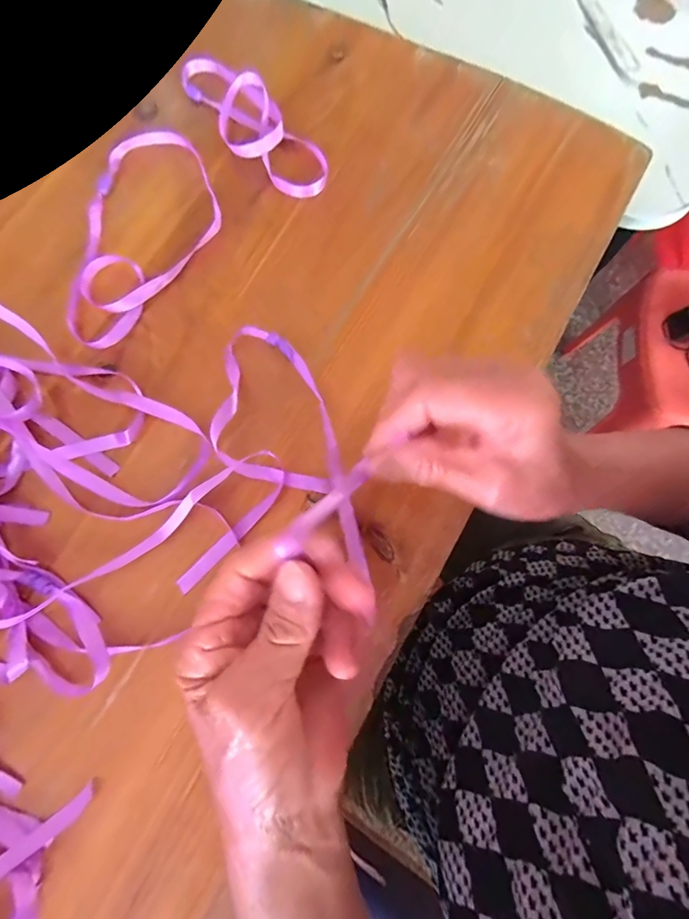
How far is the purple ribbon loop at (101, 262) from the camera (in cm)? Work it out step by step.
Edge pixels: (202, 162), (67, 317)
Actual span ≈ 15.9 cm
Apparent span = sqrt((202 - 67)^2 + (317 - 162)^2) = 206 px
Focal length ≈ 410 px
Distance = focal length * actual span / apparent span = 410 * 15.9 / 206 = 31.6 cm
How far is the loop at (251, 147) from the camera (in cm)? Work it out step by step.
Edge pixels: (197, 56), (314, 197)
Actual span ≈ 15.0 cm
Apparent span = sqrt((314 - 197)^2 + (197 - 56)^2) = 183 px
Distance = focal length * actual span / apparent span = 410 * 15.0 / 183 = 33.6 cm
